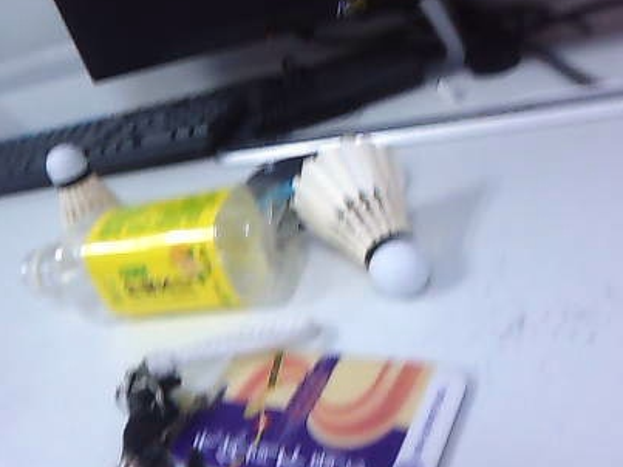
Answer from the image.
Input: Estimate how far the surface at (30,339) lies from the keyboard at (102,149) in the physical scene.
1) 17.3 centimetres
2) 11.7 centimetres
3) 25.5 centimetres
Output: 3
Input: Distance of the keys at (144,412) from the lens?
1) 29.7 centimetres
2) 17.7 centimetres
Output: 1
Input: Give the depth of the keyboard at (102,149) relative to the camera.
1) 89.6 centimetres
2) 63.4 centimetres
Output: 2
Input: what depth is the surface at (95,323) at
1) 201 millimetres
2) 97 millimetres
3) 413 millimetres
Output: 3
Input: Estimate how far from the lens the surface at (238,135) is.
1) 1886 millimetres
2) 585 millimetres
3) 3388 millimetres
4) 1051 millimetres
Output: 2
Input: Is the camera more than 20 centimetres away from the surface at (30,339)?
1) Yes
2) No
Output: 1
